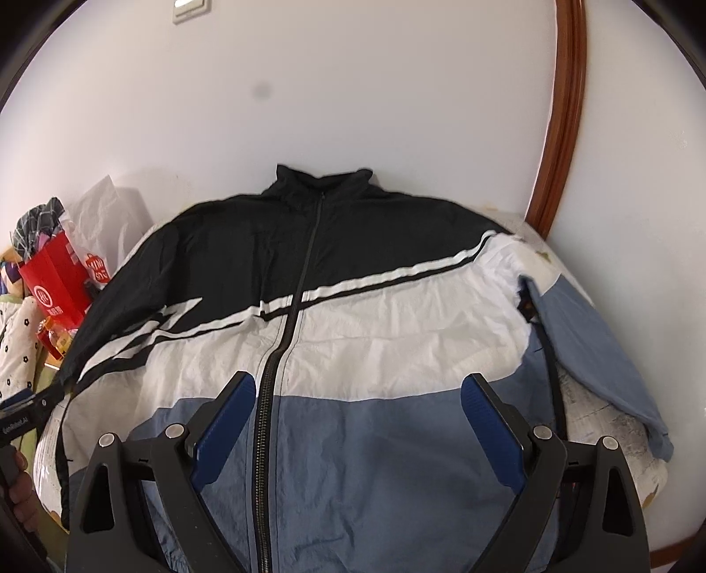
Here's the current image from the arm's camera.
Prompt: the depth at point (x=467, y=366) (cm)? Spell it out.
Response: Twenty-five centimetres

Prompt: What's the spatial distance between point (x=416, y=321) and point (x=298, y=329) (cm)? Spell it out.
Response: Fourteen centimetres

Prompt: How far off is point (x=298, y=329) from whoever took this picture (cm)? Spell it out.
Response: Thirty-one centimetres

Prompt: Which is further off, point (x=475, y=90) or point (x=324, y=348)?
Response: Point (x=475, y=90)

